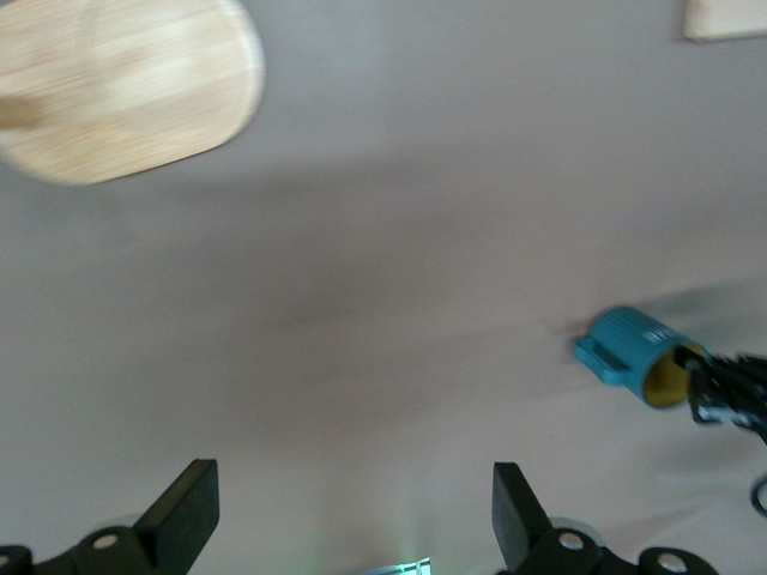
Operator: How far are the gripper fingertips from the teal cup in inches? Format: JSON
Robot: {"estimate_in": 16.0}
